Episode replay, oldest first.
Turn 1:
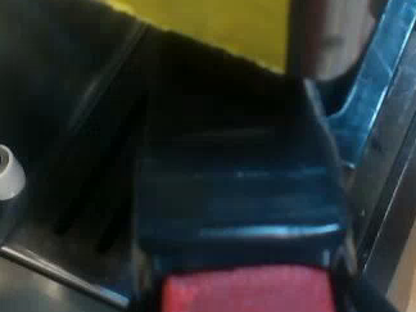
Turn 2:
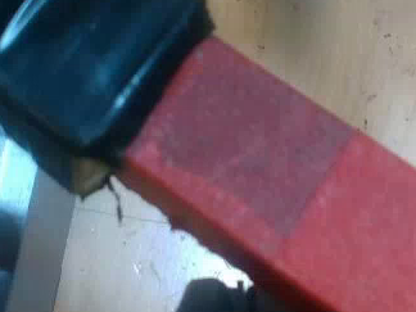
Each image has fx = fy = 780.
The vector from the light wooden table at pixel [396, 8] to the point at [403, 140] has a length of 54 millimeters.
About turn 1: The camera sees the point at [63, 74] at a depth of 268 millimeters.
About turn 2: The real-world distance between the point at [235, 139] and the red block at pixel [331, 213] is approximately 14 millimeters.
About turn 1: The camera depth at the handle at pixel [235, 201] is 91 millimeters.
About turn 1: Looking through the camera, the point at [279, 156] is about 95 millimeters away.
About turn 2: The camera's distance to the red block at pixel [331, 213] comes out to 91 millimeters.
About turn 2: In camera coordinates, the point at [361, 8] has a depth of 307 millimeters.
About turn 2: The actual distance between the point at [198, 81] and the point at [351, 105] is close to 211 millimeters.
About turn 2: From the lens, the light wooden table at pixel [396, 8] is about 309 millimeters away.
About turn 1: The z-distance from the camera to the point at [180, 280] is 89 millimeters.
